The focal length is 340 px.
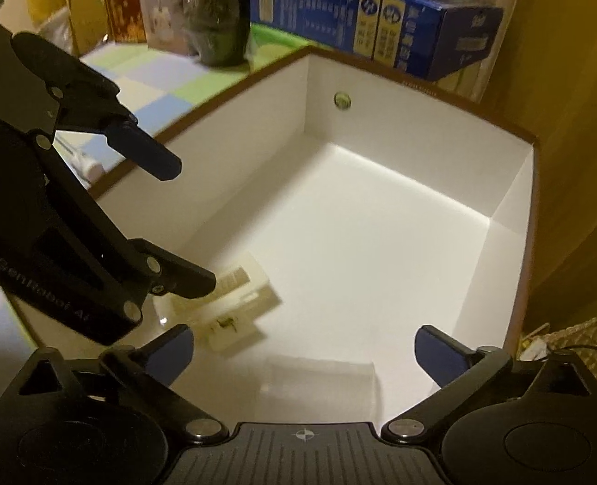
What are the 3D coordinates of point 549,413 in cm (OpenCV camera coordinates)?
(5.2, 3.5, 5.1)

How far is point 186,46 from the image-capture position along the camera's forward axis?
21.12 inches

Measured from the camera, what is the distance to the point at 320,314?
0.270 meters

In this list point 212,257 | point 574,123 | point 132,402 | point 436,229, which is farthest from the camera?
point 574,123

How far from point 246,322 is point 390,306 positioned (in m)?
0.118

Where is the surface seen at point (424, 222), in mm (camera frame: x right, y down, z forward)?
(126, -21, 333)

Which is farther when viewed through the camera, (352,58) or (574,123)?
(574,123)

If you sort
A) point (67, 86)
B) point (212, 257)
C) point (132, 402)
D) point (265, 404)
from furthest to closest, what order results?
point (212, 257)
point (265, 404)
point (67, 86)
point (132, 402)

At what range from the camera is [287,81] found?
1.044ft

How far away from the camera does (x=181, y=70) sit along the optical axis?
0.520 meters

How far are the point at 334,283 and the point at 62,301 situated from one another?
0.229 metres

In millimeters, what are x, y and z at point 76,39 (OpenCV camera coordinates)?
(-929, -844, 1037)

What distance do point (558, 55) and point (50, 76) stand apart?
22.53 inches

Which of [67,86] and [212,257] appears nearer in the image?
[67,86]

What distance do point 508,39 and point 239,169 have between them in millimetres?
434

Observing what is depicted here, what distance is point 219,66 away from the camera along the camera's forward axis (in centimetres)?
52.5

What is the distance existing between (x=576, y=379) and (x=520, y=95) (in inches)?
20.64

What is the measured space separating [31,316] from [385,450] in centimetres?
17.1

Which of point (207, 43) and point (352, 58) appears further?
point (207, 43)

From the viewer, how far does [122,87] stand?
1.613ft

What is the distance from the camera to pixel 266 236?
0.313 meters

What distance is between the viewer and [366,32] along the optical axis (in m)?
0.319

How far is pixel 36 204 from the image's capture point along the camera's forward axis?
0.082 metres
